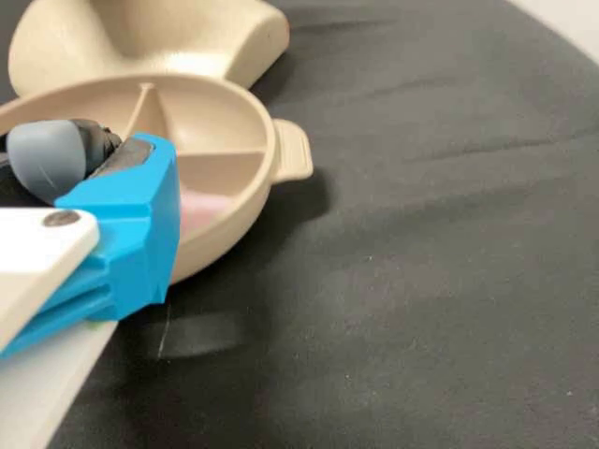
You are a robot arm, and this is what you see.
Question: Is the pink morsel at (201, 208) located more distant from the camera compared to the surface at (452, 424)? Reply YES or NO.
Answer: YES

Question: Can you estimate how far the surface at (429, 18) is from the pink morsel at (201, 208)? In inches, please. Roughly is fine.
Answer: Approximately 16 in

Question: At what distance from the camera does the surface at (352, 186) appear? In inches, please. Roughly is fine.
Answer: Approximately 11 in

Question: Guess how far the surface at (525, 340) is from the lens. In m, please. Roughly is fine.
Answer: Approximately 0.20 m

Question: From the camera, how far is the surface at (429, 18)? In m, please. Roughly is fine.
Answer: Approximately 0.50 m

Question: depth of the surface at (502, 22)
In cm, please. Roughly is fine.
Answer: Approximately 47 cm

